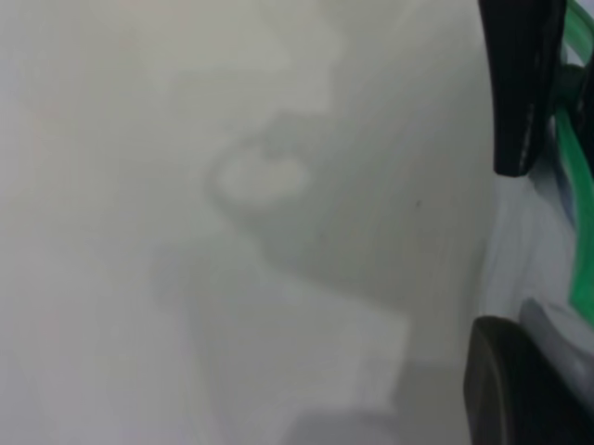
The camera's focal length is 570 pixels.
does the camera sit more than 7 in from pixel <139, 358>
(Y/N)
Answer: Y.
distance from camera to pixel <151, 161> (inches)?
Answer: 12
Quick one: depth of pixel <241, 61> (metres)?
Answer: 0.32
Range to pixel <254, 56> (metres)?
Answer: 0.32
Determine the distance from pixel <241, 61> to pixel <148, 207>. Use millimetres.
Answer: 98
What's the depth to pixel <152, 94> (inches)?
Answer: 12
